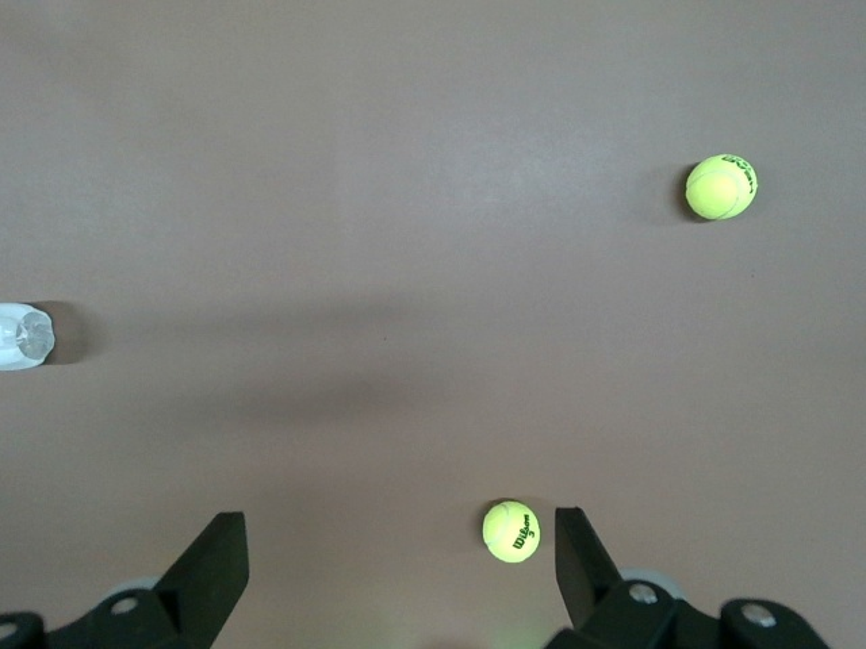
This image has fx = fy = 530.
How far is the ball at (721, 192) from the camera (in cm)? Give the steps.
Real size ~ 6.6 cm
Edges: (721, 154), (721, 219)
Size in pixels = 219 - 154 = 65 px
Depth = focal length * real size / size in pixels = 530 * 6.6 / 65 = 53.8 cm
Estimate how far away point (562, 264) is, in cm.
59.6
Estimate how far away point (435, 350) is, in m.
0.61
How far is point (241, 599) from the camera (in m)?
0.68
